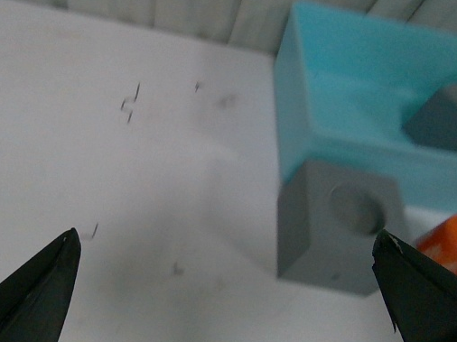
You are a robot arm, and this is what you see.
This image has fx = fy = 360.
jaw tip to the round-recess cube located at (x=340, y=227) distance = 23 cm
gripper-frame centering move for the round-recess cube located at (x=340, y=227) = 12 cm to the right, 13 cm down
